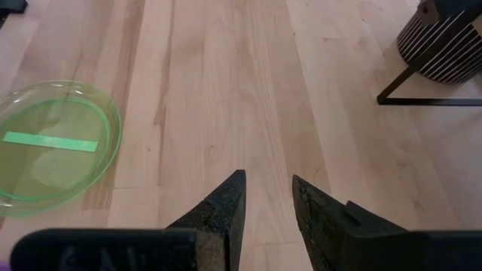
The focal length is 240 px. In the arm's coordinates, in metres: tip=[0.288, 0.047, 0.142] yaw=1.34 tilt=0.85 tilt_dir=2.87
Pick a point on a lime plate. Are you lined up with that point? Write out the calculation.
Lime plate: at (61, 130)
Where the gripper would land if lowered straight down: (245, 227)
Offset right in the picture ≈ -0.210 m
Offset up in the picture ≈ 0.099 m
Picture right, in the arm's axes = (cos(yaw), sin(yaw)) = (cos(1.34), sin(1.34)) = (0.229, 0.973)
Picture up, in the arm's axes = (-sin(yaw), cos(yaw)) = (-0.973, 0.229)
Move = offset right × picture right + offset up × picture up = -0.210 × (0.229, 0.973) + 0.099 × (-0.973, 0.229) = (-0.144, -0.182) m
New position = tip + move = (0.288, 0.047) + (-0.144, -0.182) = (0.144, -0.135) m
Distance to move = √((-0.144)² + (-0.182)²) = 0.232 m
Lined up (within 0.02 m)? 0.232 ≥ 0.02, so no
